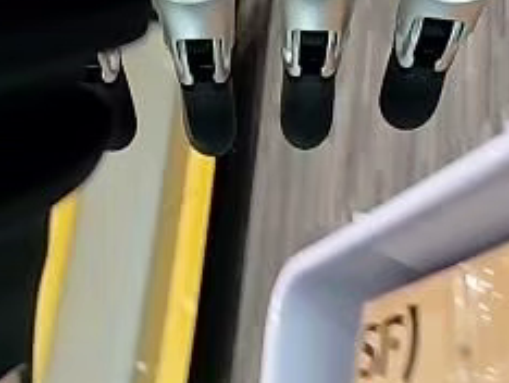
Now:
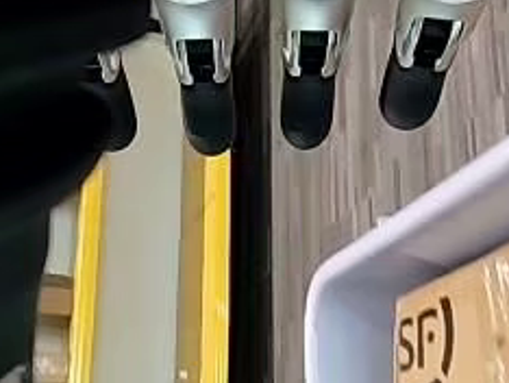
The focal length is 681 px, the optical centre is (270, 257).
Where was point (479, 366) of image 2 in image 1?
[441, 376]
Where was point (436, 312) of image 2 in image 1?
[403, 318]
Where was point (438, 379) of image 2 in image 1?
out of view
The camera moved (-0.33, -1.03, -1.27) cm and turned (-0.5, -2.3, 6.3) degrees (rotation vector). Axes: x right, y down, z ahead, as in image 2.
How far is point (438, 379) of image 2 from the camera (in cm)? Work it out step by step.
Match in image 1: out of view, so can't triangulate
Depth ≈ 37.0 cm
